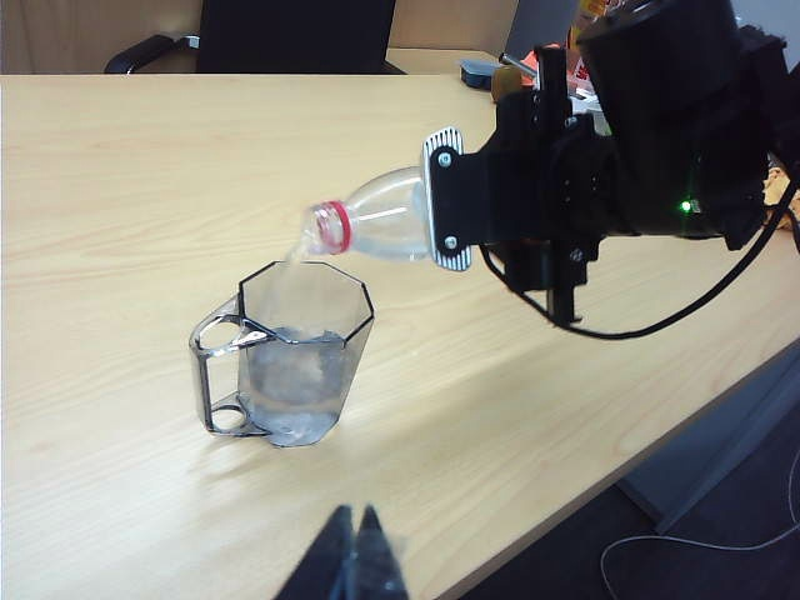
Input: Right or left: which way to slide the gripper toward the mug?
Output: Left!
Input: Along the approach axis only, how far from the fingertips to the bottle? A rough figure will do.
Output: 26 centimetres from the fingertips.
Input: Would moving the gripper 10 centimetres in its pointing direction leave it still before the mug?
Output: yes
